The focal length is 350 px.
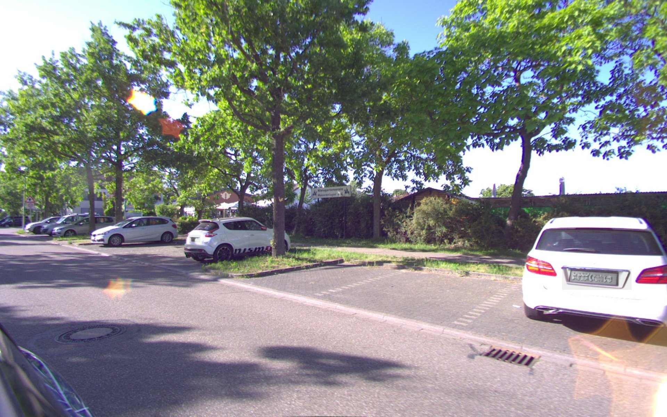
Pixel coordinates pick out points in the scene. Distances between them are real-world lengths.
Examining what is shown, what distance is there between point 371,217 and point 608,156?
1069cm

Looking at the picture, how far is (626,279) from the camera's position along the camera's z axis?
418 centimetres

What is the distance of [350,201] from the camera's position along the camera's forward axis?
756 inches

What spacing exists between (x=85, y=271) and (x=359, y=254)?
28.6 feet

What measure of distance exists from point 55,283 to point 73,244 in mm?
14168

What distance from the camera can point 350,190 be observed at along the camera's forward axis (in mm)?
19099

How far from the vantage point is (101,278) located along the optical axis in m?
8.91

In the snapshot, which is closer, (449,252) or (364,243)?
(449,252)

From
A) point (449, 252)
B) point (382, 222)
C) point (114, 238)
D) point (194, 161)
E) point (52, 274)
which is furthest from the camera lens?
point (194, 161)

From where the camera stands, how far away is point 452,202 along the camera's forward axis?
17.6 m

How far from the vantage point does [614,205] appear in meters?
11.5

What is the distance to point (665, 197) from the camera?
1142cm

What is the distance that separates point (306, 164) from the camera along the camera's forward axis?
1539cm

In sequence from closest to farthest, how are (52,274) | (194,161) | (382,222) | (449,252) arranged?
(52,274) → (449,252) → (382,222) → (194,161)

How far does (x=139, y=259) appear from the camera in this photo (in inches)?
531

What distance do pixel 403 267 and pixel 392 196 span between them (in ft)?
34.7

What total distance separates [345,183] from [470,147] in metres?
12.7

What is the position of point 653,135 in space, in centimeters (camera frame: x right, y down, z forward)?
(1203, -260, 1284)

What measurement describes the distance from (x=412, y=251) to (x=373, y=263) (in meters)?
3.89

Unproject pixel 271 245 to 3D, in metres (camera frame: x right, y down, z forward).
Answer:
(-1.83, 1.18, 11.10)

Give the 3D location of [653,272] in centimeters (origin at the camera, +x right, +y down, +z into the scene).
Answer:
(390, 76, 416)

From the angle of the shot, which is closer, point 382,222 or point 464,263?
point 464,263

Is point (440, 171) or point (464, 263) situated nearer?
point (464, 263)
